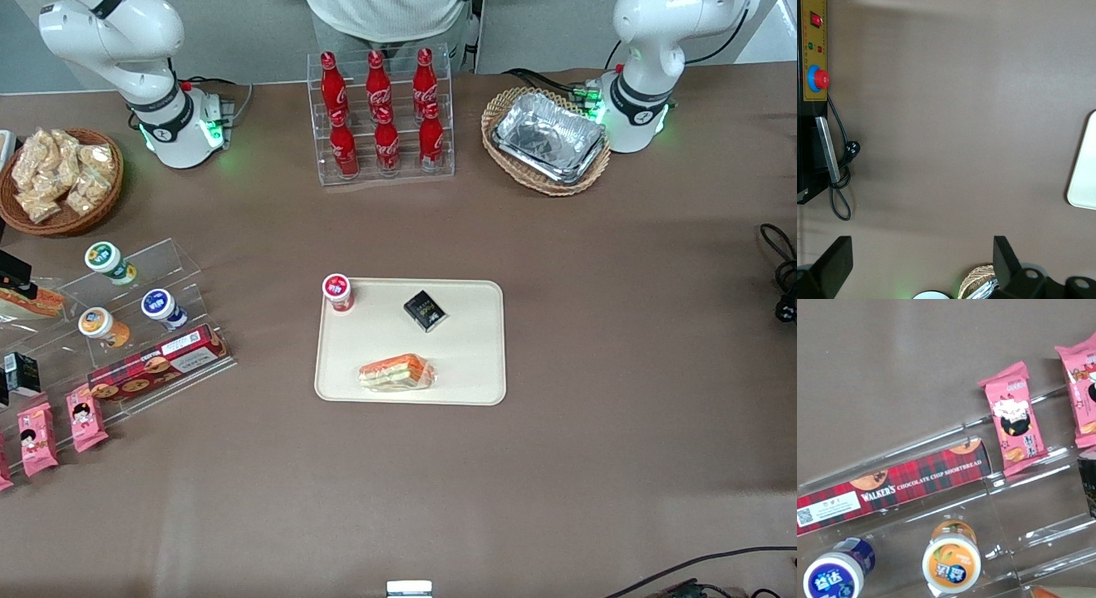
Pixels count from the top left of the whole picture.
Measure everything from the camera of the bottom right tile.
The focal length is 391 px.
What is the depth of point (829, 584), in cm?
36.7
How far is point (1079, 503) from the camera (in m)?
0.518
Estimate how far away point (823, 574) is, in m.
0.366
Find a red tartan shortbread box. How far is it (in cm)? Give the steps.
Pixel: (883, 492)
Edge pixels: (878, 470), (890, 507)
Size in pixels = sqrt((890 - 878)**2 + (507 - 470)**2) = 39 px
Actual size ~ 4.1 cm
Distance from the camera = focal length * actual size / size in pixels = 391 * 4.1 / 39 = 41.1 cm
